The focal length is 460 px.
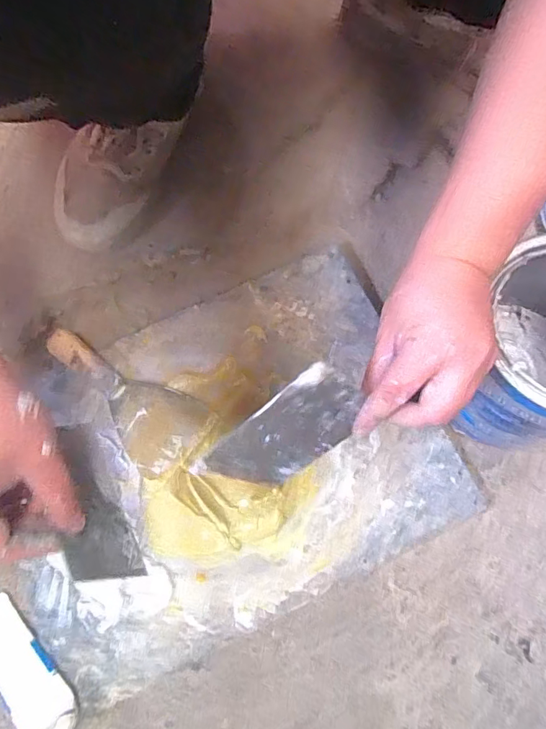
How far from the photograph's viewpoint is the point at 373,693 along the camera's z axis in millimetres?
428

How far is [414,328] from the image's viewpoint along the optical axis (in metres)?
0.296

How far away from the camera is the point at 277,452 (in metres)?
0.344

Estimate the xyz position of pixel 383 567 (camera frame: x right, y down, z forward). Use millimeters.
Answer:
(107, 198, 452)

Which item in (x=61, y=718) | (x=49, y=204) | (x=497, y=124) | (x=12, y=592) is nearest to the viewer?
(x=497, y=124)

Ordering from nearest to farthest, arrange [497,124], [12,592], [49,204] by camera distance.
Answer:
1. [497,124]
2. [12,592]
3. [49,204]

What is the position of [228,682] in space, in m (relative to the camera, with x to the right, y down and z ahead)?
(-0.041, 0.295, 0.430)

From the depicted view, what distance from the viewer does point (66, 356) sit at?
487mm

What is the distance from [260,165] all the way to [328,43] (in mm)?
170

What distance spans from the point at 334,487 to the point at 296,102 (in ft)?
1.517

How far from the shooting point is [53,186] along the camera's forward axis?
534 mm

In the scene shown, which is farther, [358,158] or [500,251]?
[358,158]

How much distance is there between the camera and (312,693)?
429 mm

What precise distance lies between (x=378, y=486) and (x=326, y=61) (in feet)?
1.668

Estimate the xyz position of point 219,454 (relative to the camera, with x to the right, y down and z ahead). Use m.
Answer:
(-0.038, 0.065, 0.335)

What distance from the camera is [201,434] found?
1.552 ft

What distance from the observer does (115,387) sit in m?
0.480

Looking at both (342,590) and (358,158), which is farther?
(358,158)

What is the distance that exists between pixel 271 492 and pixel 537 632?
11.32 inches

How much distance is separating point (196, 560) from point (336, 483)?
154mm

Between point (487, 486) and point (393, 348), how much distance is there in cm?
25.2

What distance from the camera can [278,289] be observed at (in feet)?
1.716

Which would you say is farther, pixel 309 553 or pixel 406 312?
pixel 309 553
